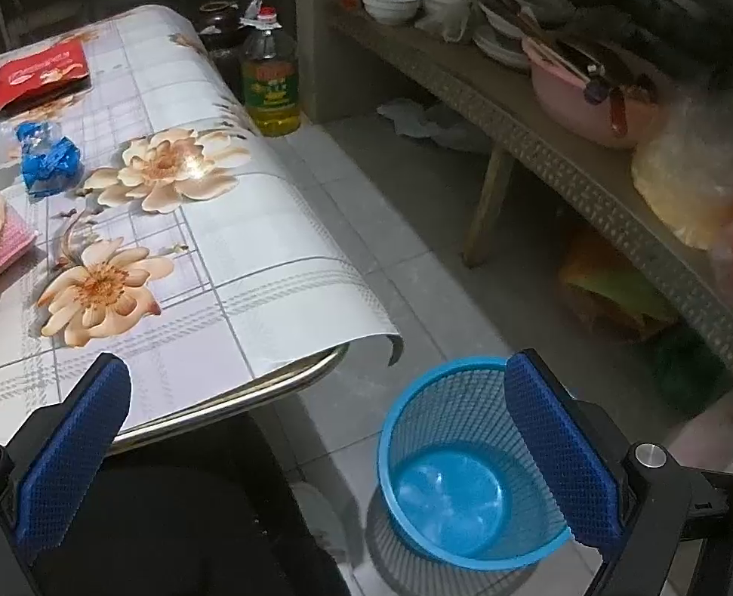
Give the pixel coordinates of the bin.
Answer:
(465, 464)

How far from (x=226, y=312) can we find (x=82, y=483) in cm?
16.9

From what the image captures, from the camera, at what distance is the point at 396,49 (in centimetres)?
83.5

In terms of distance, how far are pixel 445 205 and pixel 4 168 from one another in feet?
2.975

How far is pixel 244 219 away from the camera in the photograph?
291 mm

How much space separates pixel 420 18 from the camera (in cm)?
87.3

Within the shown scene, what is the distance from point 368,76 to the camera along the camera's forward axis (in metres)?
1.200

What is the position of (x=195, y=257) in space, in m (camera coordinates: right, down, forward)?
(-0.103, -0.023, 0.266)

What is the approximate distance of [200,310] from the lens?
9.57 inches

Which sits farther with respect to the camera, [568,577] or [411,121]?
[411,121]

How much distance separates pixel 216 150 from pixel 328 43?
91.0cm

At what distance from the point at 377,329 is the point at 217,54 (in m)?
1.179

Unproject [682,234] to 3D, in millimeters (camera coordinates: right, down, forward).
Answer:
(390, -62, 473)

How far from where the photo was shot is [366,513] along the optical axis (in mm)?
627

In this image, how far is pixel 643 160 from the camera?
51.0 centimetres

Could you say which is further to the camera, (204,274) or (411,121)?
(411,121)

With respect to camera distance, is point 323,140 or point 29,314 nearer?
point 29,314

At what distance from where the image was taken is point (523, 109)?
64.9cm
